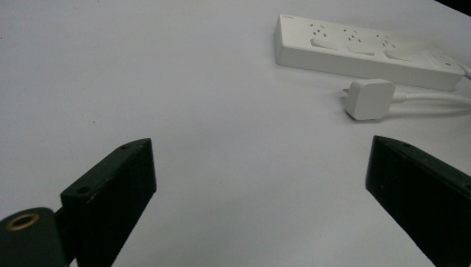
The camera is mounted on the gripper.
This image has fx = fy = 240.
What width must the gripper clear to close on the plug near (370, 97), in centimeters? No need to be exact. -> 4
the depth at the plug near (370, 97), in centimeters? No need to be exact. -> 22
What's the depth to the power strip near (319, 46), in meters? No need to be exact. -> 0.27
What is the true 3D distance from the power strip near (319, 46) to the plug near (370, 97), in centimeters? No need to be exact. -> 9
